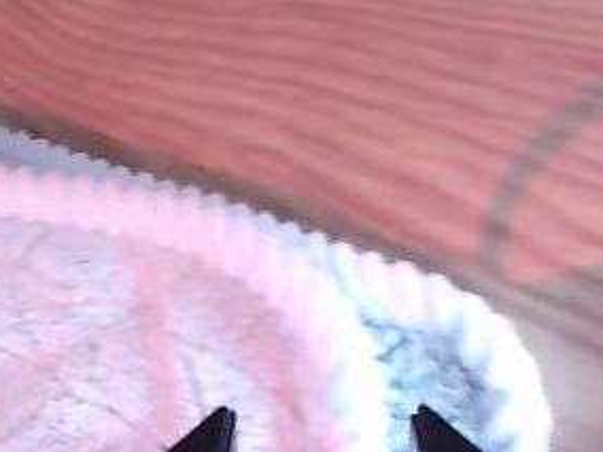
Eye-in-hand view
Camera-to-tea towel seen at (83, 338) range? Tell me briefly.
That's 187 mm.
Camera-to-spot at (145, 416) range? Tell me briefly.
That's 179 mm.
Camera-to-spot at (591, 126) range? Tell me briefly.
That's 139 mm.
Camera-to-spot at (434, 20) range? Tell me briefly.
That's 152 mm.
